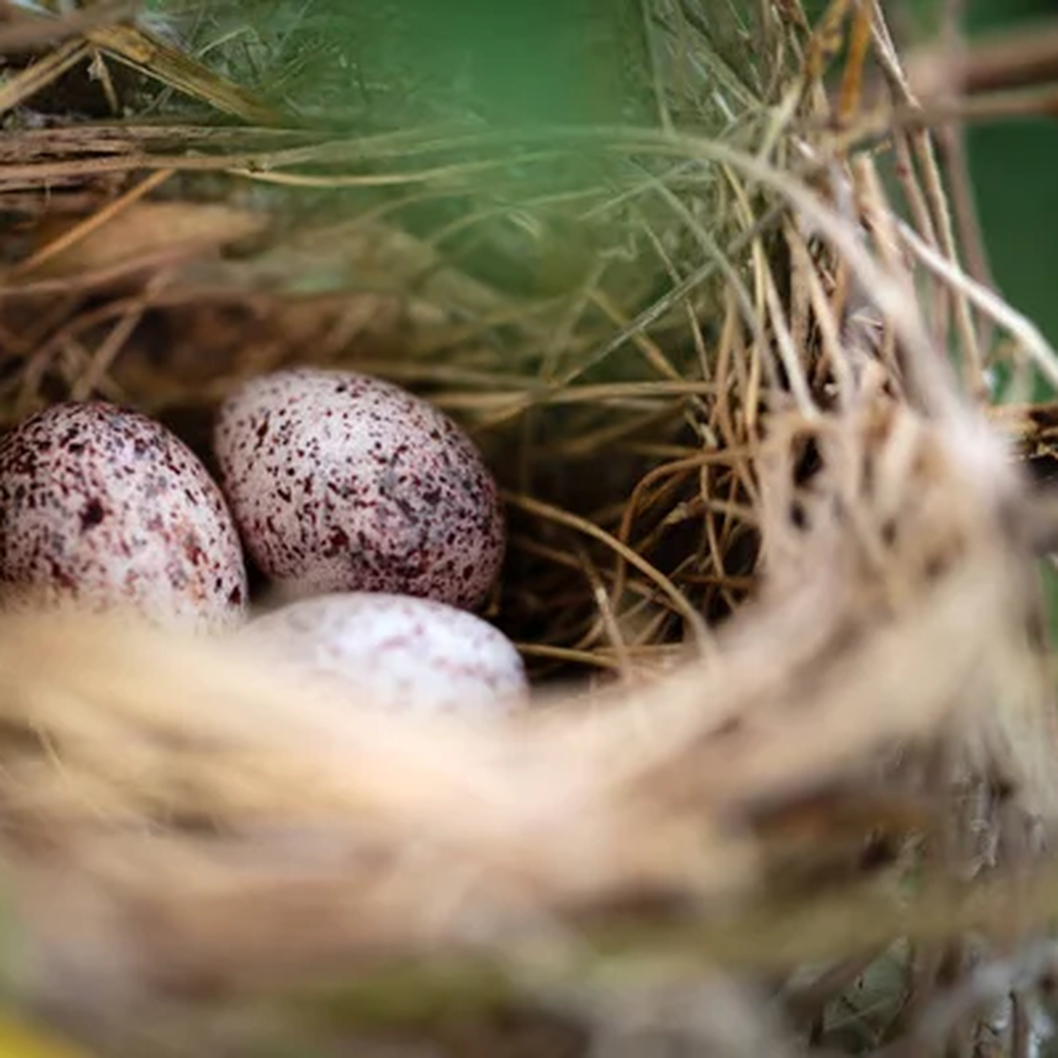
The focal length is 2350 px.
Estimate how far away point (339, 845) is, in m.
0.112
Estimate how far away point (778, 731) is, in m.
0.113
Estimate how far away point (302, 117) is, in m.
0.148
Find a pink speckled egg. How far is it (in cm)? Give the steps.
Position in the image: (358, 488)
Opposite edges: (218, 419), (501, 562)
Span in pixels = sqrt((501 - 218)^2 + (562 - 419)^2) = 317 px
True span: about 2.0 cm
Distance from the camera = focal length * true span / span in pixels = 2350 * 2.0 / 317 = 14.8 cm
